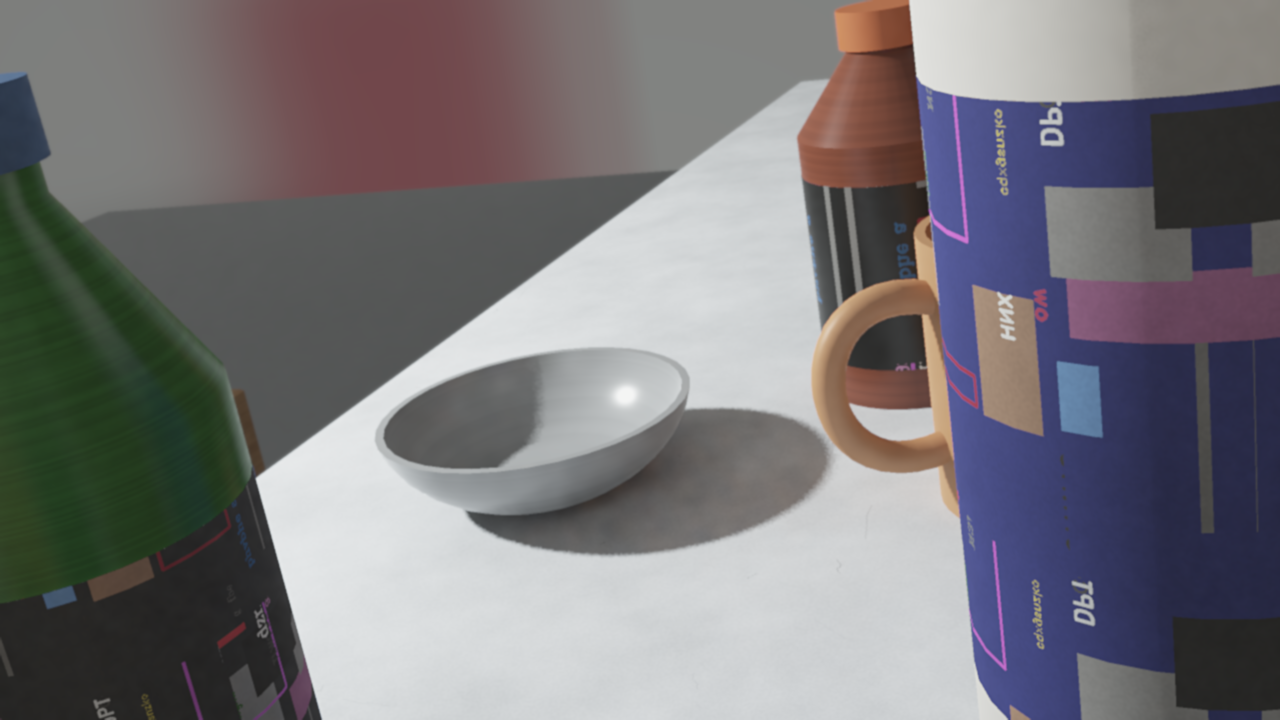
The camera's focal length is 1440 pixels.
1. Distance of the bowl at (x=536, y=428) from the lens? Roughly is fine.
0.53 m.
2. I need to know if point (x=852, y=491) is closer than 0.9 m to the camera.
Yes.
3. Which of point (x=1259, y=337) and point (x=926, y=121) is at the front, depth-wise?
Point (x=1259, y=337).
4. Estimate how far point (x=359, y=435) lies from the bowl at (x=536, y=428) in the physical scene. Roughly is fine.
0.09 m.
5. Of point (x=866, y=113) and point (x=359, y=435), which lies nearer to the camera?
Point (x=866, y=113).
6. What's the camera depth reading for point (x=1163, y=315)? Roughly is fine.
0.21 m.
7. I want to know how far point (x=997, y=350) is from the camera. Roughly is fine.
0.23 m.
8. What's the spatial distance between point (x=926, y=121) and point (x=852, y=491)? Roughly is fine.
0.23 m.
